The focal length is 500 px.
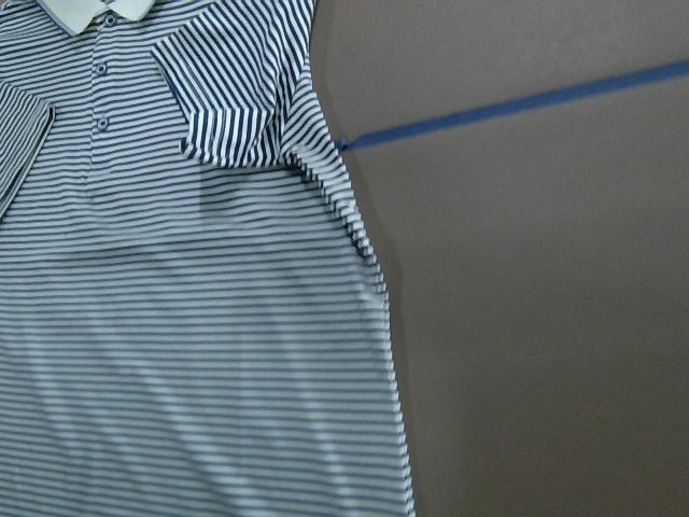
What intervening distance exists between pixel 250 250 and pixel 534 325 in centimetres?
19.3

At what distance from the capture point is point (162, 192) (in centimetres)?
38.6

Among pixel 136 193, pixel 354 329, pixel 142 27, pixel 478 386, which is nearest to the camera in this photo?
pixel 478 386

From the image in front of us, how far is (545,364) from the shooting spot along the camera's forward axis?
283 millimetres

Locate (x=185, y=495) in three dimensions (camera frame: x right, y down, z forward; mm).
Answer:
(-109, 163, 338)

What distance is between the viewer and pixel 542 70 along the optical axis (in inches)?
12.37

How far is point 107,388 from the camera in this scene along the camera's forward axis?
37.5 cm

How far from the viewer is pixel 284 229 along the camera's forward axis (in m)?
0.341

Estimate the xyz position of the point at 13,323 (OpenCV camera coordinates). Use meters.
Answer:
(-0.277, 0.056, 0.414)

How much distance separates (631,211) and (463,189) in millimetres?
95

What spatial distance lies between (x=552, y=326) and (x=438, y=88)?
17.0 cm

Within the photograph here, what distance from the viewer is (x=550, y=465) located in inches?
10.76

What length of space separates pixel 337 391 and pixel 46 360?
0.813ft

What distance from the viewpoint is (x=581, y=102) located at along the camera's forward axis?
303mm

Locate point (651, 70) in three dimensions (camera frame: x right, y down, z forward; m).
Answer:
(0.181, -0.110, 0.293)

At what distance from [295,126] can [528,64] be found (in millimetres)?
159

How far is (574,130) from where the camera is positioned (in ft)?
0.987

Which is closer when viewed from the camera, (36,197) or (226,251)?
(226,251)

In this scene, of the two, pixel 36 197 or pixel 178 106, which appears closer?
pixel 178 106

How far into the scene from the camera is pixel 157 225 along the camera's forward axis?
0.381 metres

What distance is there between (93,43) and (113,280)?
0.721 feet

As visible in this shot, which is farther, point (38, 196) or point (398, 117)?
point (38, 196)

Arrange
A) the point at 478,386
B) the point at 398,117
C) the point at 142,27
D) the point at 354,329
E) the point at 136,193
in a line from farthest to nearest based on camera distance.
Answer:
the point at 142,27 → the point at 136,193 → the point at 398,117 → the point at 354,329 → the point at 478,386
